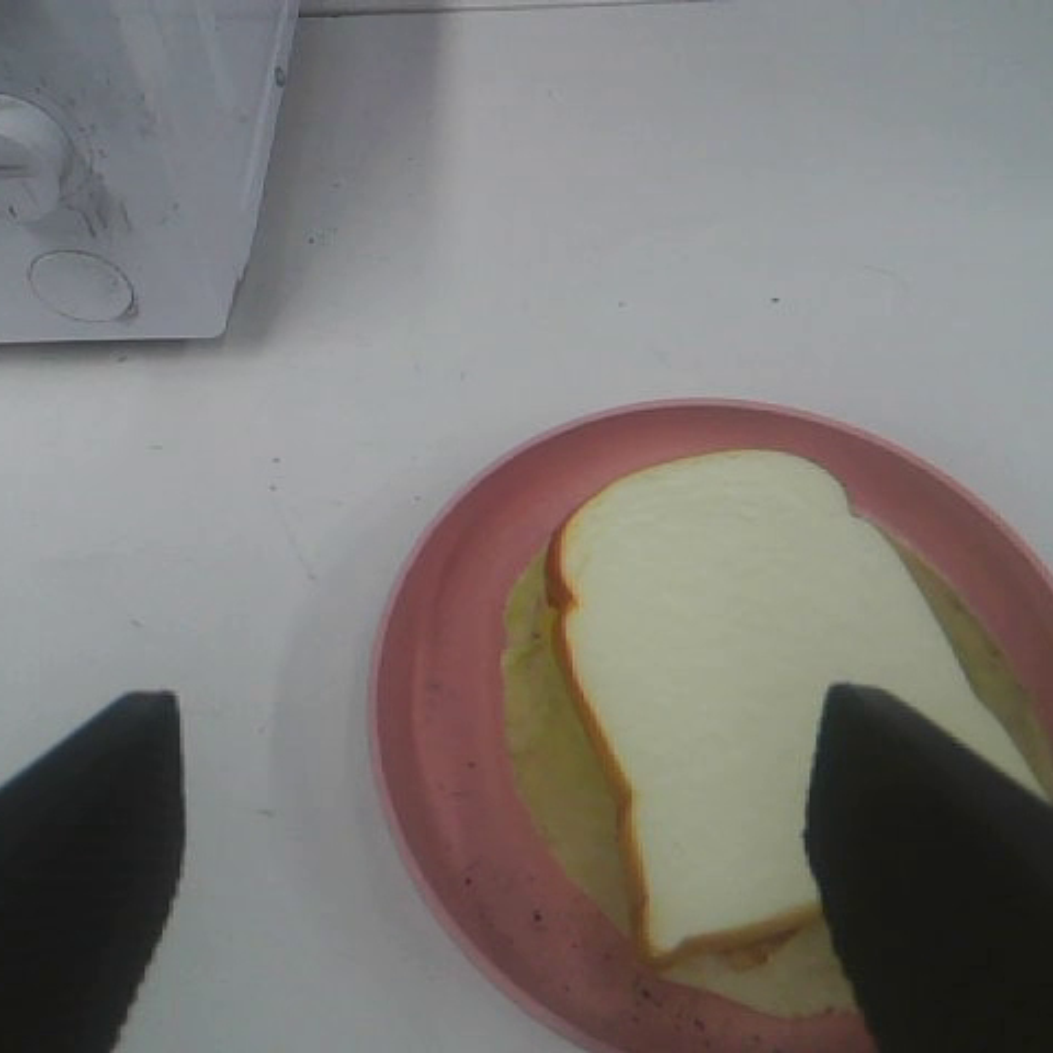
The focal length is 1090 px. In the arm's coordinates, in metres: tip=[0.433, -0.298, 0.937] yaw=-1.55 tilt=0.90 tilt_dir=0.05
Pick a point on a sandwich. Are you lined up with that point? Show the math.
Sandwich: pixel (738, 683)
Spot straight below the gripper: (502, 977)
Gap right in the image ≈ 0.064 m
Gap up in the image ≈ 0.069 m
Image right, in the arm's axes = (cos(yaw), sin(yaw)) = (cos(-1.55), sin(-1.55)) = (0.021, -1.000)
Image up, in the arm's axes = (-sin(yaw), cos(yaw)) = (1.000, 0.021)
Move = gap right * image right + gap up * image up = 0.064 * (0.021, -1.000) + 0.069 * (1.000, 0.021) = (0.070, -0.063) m
Target = tip + move = (0.433, -0.298) + (0.070, -0.063) = (0.503, -0.361) m
Distance to move = sqrt(0.070^2 + (-0.063)^2) = 0.094 m
Lined up (within 0.02 m)? 0.094 >= 0.02, so no
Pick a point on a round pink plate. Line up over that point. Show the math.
Round pink plate: pixel (433, 727)
Spot straight below the gripper: (502, 977)
Gap right in the image ≈ -0.021 m
Gap up in the image ≈ 0.071 m
Image right, in the arm's axes = (cos(yaw), sin(yaw)) = (cos(-1.55), sin(-1.55)) = (0.021, -1.000)
Image up, in the arm's axes = (-sin(yaw), cos(yaw)) = (1.000, 0.021)
Move = gap right * image right + gap up * image up = -0.021 * (0.021, -1.000) + 0.071 * (1.000, 0.021) = (0.071, 0.022) m
Target = tip + move = (0.433, -0.298) + (0.071, 0.022) = (0.504, -0.276) m
Distance to move = sqrt(0.071^2 + 0.022^2) = 0.074 m
Lined up before the move (within 0.02 m)? 0.074 >= 0.02, so no
